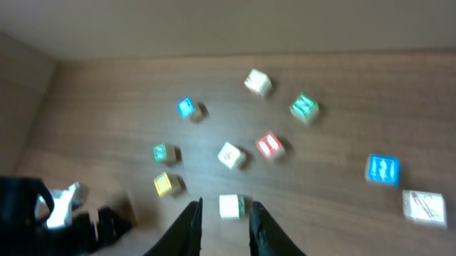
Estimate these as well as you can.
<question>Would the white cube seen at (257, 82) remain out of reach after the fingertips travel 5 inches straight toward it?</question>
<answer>Yes</answer>
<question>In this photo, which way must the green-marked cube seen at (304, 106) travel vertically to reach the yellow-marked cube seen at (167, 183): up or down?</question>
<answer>Down</answer>
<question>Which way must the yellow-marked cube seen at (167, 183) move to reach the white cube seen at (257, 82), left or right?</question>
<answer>Right</answer>
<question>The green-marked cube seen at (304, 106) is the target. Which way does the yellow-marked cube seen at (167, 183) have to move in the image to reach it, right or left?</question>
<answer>Right</answer>
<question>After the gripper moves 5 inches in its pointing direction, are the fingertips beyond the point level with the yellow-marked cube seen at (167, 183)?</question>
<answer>No</answer>
